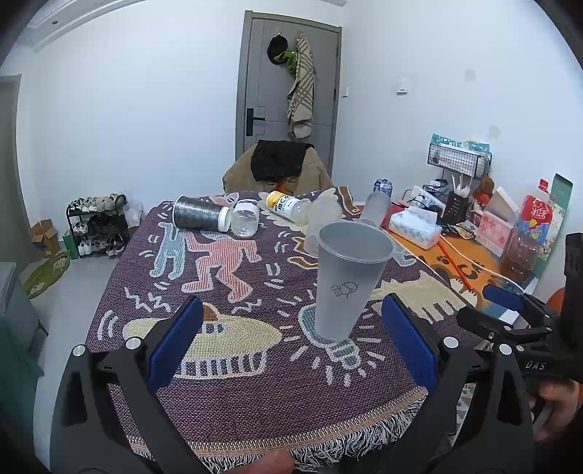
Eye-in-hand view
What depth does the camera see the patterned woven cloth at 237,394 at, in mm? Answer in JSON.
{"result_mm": 201}

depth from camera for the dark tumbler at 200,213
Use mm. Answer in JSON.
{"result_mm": 505}

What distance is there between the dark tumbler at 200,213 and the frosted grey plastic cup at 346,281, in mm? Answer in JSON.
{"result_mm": 408}

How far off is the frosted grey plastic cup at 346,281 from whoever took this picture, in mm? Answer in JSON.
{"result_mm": 215}

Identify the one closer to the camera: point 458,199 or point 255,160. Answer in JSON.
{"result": "point 458,199"}

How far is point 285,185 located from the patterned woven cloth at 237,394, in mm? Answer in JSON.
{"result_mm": 1060}

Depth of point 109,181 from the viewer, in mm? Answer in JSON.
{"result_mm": 1448}

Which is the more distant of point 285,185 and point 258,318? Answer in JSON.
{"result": "point 285,185"}

